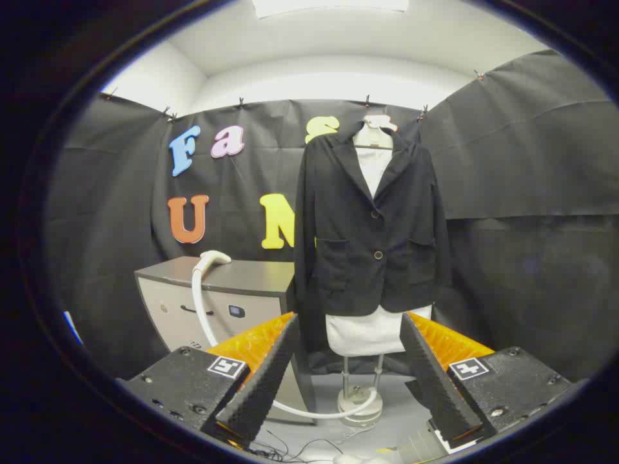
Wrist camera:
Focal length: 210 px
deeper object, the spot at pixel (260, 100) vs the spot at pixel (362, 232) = spot at pixel (260, 100)
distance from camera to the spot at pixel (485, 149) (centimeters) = 54.1
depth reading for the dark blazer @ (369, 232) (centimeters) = 45.7
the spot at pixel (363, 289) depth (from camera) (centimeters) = 45.1
